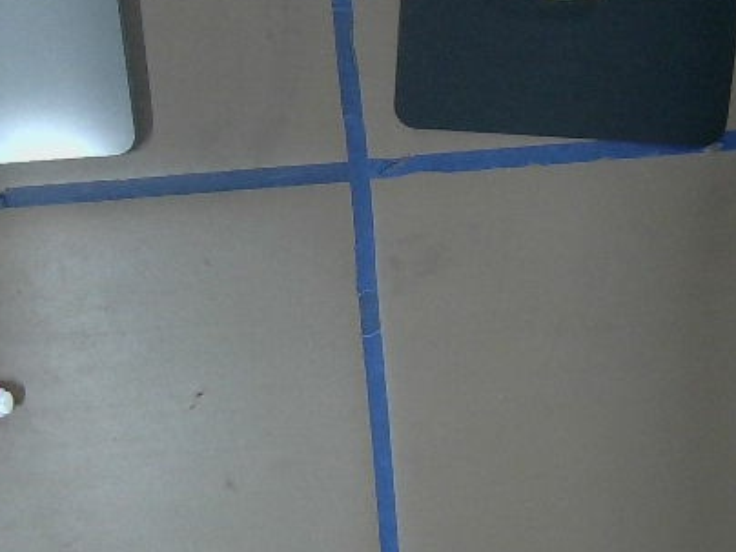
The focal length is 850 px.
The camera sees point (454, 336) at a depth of 436 millimeters.
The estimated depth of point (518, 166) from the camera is 421 millimeters.
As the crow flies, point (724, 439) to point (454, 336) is 155 millimeters.
